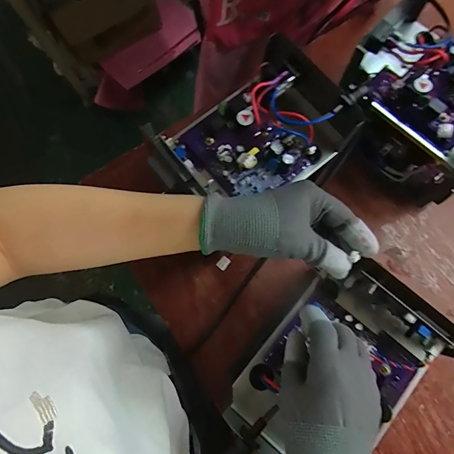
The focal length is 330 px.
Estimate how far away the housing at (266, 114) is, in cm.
40.8
